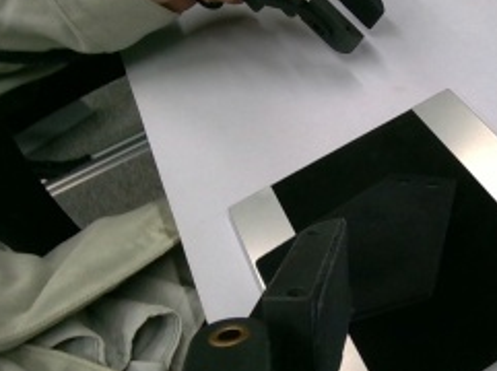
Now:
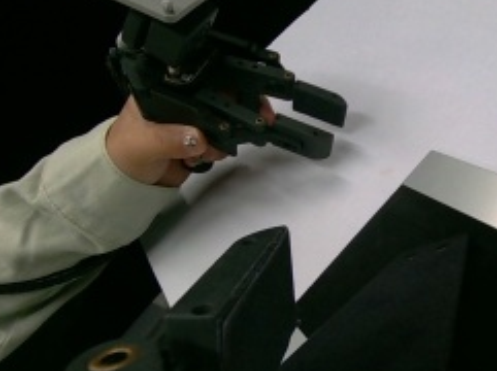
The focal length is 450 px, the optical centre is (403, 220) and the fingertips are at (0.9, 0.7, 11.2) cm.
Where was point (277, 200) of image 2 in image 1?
[283, 72]
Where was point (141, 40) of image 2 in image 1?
out of view
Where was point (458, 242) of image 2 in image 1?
[448, 185]
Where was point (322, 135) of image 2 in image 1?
[353, 32]
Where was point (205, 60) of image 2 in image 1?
out of view
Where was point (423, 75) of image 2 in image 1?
[463, 6]
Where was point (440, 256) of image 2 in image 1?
[431, 192]
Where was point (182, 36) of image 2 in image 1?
out of view
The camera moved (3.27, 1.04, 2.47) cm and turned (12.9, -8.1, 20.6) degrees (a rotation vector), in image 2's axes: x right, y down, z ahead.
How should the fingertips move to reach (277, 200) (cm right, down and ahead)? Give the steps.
In image 1: (283, 72)
Lens distortion: small
With the camera's turn undone = (283, 72) rotated by (-12.9, 8.1, -20.6) degrees = (327, 216)
Parallax in x = 327 - 277 = 50 px
Pixels from centre = 327 - 403 = -76 px
Depth = (focal length * move right - pixels from centre * move ahead) / parallax = (450 * 3.27 - (-76) * 2.47) / 50 = (1471.5 - (-187.72)) / 50 = 1659.22 / 50 = 33.2 cm
Right of the camera = (x - centre x) * depth / focal length = (277 - 403) * 33.2 / 450 = -9.3 cm
Down from the camera = (y - centre y) * depth / focal length = (200 - 220) * 33.2 / 450 = -1.5 cm
From the fingertips = (right, down, depth) - fingertips = (-9.3, -1.5, 33.2) - (0.9, 0.7, 11.2) = (-10.2, -2.2, 22.0) cm
Would the fingertips close on that exact spot? no
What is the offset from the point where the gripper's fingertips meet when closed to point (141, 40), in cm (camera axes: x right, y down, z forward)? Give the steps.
In image 1: out of view, so can't triangulate
Depth: about 26.6 cm
Right of the camera: about -15.7 cm
Down from the camera: about -10.8 cm
From the fingertips = (right, down, depth) - fingertips = (-15.7, -10.8, 26.6) - (0.9, 0.7, 11.2) = (-16.6, -11.5, 15.4) cm
Would the fingertips close on that exact spot? no
